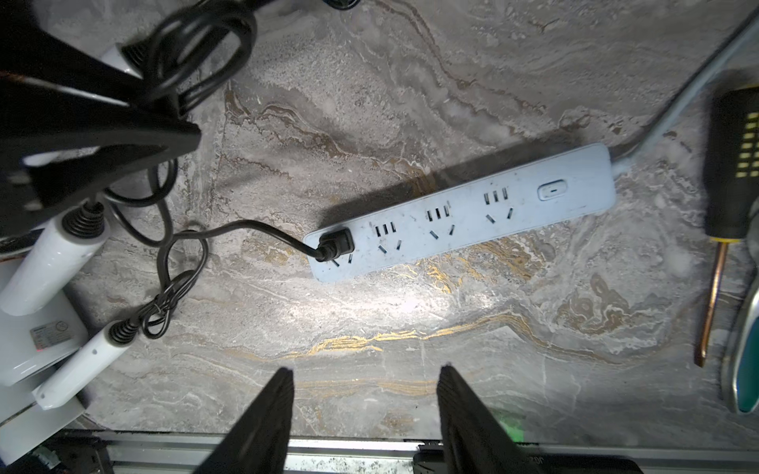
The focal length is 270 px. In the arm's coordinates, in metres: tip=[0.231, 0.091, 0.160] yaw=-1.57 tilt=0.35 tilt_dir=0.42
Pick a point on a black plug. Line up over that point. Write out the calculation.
Black plug: pixel (336, 242)
Where the gripper would land: (394, 266)
Error right in the image: about -0.043 m
Error up in the image: about 0.027 m
Image right, in the arm's axes = (cos(yaw), sin(yaw)) = (cos(-1.57), sin(-1.57)) = (0.001, -1.000)
Image up, in the arm's axes = (-sin(yaw), cos(yaw)) = (1.000, 0.001)
Move = error right * image right + error up * image up = -0.043 * (0.001, -1.000) + 0.027 * (1.000, 0.001) = (0.027, 0.043) m
New position = tip + move = (0.231, 0.091) + (0.027, 0.043) = (0.258, 0.134) m
Length of the move = sqrt(0.027^2 + 0.043^2) = 0.051 m
Already lined up (within 0.02 m)? 0.051 >= 0.02, so no
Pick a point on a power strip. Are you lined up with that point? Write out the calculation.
Power strip: pixel (559, 188)
Where the gripper would land: (394, 266)
Error right in the image: about 0.115 m
Error up in the image: about 0.067 m
Image right, in the arm's axes = (cos(yaw), sin(yaw)) = (cos(-1.57), sin(-1.57)) = (0.001, -1.000)
Image up, in the arm's axes = (-sin(yaw), cos(yaw)) = (1.000, 0.001)
Move = error right * image right + error up * image up = 0.115 * (0.001, -1.000) + 0.067 * (1.000, 0.001) = (0.067, -0.115) m
New position = tip + move = (0.231, 0.091) + (0.067, -0.115) = (0.298, -0.024) m
Length of the move = sqrt(0.067^2 + (-0.115)^2) = 0.133 m
Lined up (within 0.02 m)? 0.133 >= 0.02, so no
